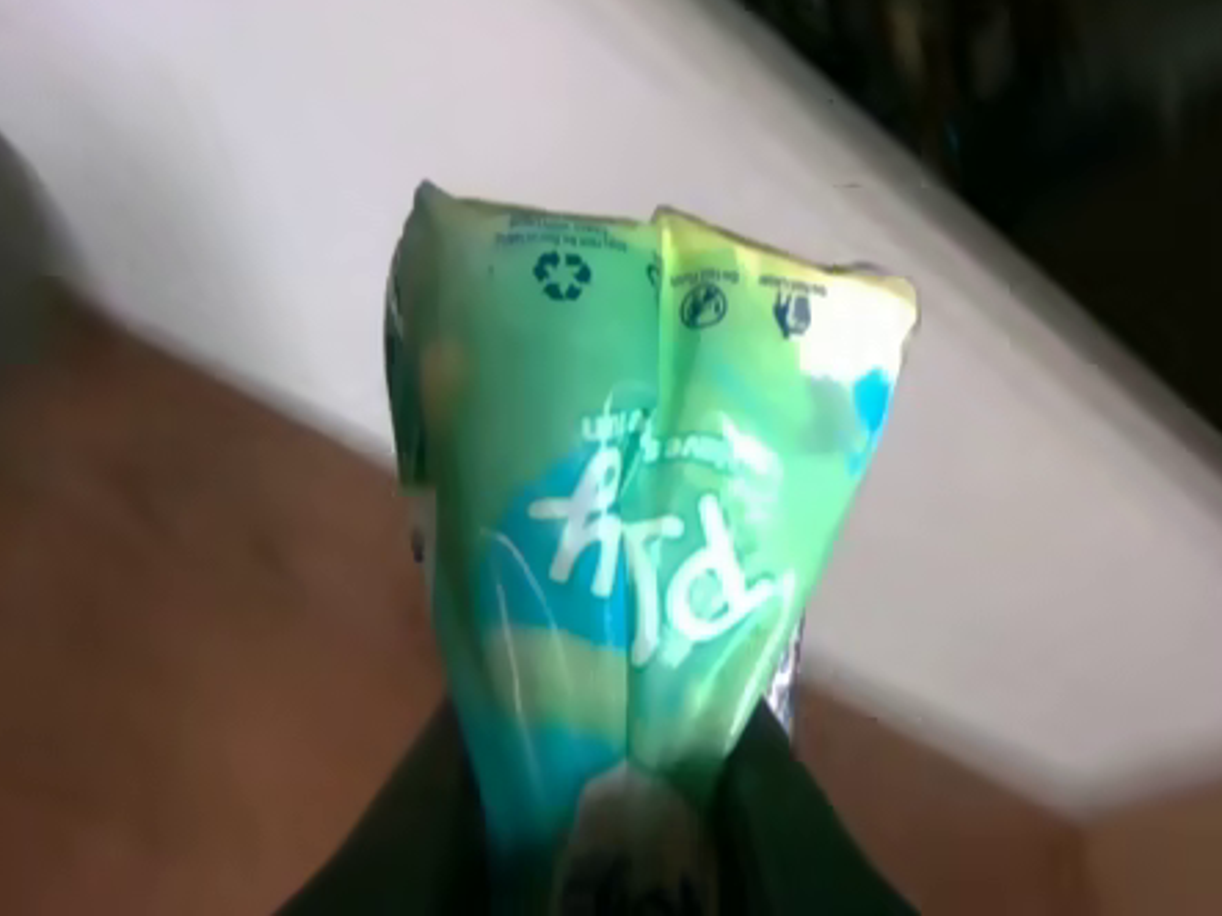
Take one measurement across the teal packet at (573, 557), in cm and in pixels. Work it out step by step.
Actual size ≈ 5.4 cm
Opposite edges: (488, 840), (678, 214)
Apparent size = √((678 − 488)² + (840 − 214)²) = 654 px
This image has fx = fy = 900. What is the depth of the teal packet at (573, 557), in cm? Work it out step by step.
Distance from the camera = focal length × actual size / apparent size = 900 × 5.4 / 654 = 7.4 cm
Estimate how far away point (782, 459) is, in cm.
7.6
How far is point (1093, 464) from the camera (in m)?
0.608
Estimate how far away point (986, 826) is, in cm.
91.8
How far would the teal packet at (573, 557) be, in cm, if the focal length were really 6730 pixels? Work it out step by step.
Distance from the camera = focal length × actual size / apparent size = 6730 × 5.4 / 654 = 55.6 cm
